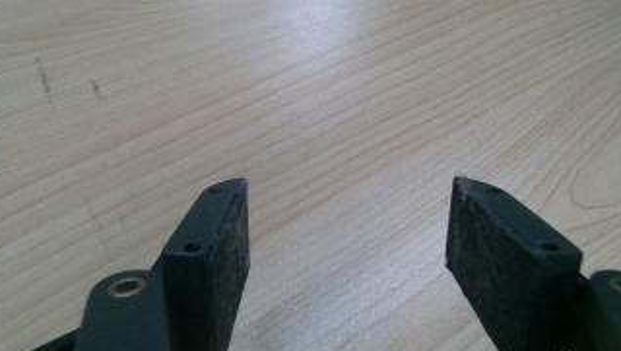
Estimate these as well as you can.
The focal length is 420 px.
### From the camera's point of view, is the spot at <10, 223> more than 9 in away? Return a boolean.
False

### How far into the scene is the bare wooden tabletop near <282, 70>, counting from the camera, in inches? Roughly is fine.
8 in

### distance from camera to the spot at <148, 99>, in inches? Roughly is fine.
8 in

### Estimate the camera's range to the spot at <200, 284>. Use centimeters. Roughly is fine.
7 cm

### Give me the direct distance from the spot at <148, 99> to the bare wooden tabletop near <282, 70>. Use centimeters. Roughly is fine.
7 cm

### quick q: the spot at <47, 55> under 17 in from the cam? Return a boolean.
True

